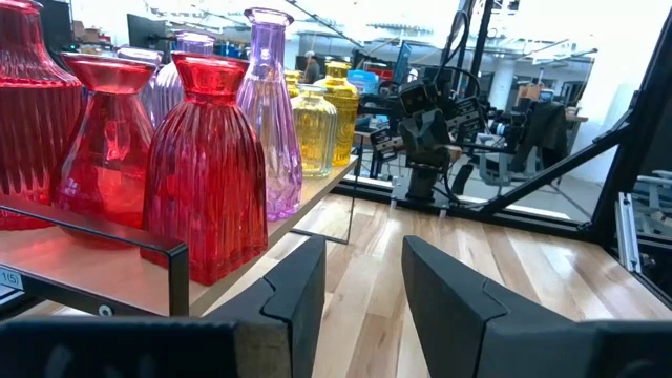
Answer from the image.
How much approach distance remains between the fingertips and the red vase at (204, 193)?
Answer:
6.1 cm.
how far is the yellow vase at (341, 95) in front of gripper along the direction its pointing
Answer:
31.7 cm.
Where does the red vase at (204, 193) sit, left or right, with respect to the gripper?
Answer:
Left.
